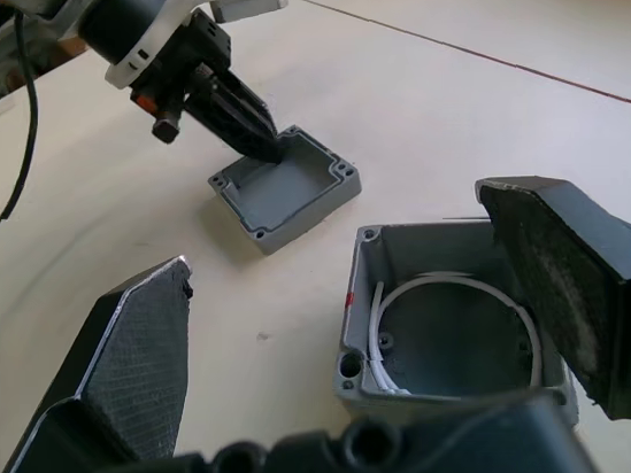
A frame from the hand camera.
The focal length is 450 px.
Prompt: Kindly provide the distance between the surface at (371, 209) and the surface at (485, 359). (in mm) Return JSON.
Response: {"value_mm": 111}

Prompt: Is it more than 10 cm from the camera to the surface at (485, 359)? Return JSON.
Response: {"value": true}

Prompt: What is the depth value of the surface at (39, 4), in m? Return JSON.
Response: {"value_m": 0.214}

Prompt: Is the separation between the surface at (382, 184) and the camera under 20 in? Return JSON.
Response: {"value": true}

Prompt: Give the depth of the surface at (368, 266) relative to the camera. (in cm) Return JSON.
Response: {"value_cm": 20.0}

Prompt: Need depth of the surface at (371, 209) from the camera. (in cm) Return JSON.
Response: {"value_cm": 26.7}

